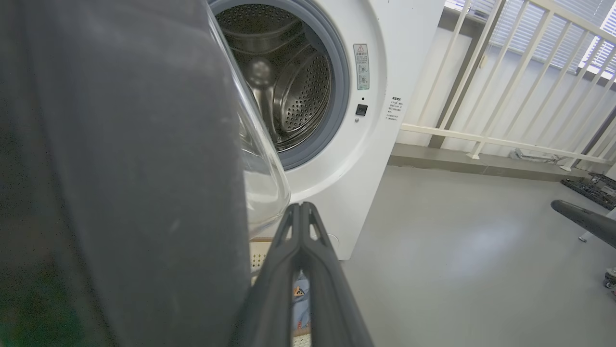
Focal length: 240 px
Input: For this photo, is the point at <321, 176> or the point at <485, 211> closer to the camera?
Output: point at <321, 176>
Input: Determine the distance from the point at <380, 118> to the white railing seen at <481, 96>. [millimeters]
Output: 1154
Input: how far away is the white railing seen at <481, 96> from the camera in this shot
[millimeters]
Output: 1246
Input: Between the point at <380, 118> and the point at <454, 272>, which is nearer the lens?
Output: point at <380, 118>
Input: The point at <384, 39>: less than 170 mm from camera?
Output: no
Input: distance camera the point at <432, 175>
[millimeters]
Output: 1299
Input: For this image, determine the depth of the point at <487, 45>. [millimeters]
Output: 1128
